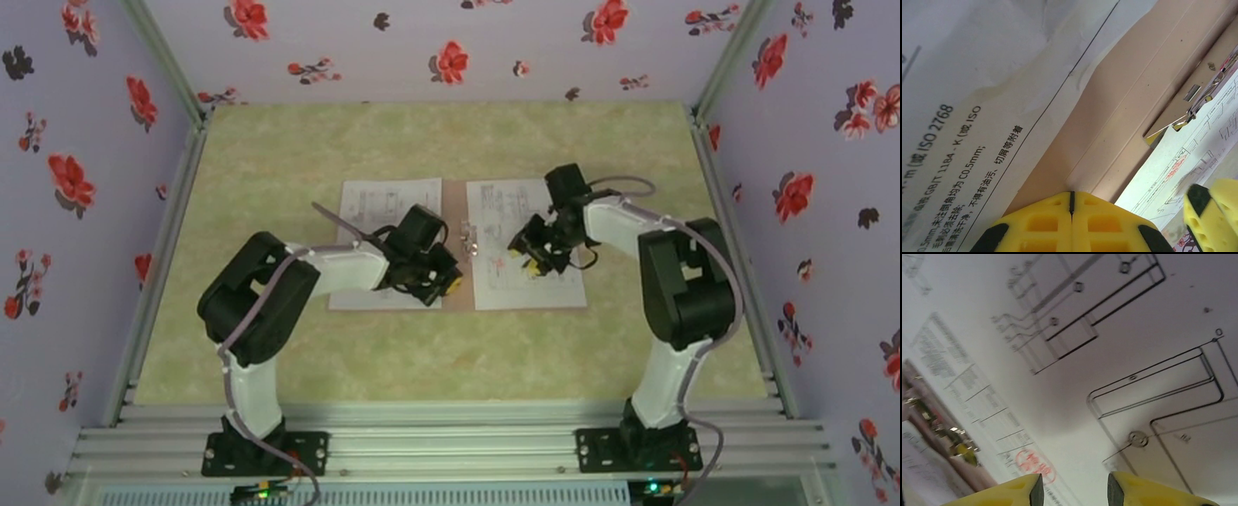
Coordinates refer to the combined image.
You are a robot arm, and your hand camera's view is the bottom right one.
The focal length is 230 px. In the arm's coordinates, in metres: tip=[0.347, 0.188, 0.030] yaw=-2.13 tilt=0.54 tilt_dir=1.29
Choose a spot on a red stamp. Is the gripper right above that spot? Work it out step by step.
Red stamp: pixel (1034, 465)
Spot straight below the gripper: (1092, 457)
Offset right in the picture ≈ -0.035 m
Offset up in the picture ≈ -0.025 m
Picture right, in the arm's axes = (cos(yaw), sin(yaw)) = (cos(-2.13), sin(-2.13)) = (-0.531, -0.848)
Picture up, in the arm's axes = (-sin(yaw), cos(yaw)) = (0.848, -0.531)
Move = offset right × picture right + offset up × picture up = -0.035 × (-0.531, -0.848) + (-0.025) × (0.848, -0.531) = (-0.003, 0.043) m
New position = tip + move = (0.347, 0.188) + (-0.003, 0.043) = (0.344, 0.231) m
Length of the move = √((-0.003)² + 0.043²) = 0.043 m
Lined up (within 0.02 m)? 0.043 ≥ 0.02, so no
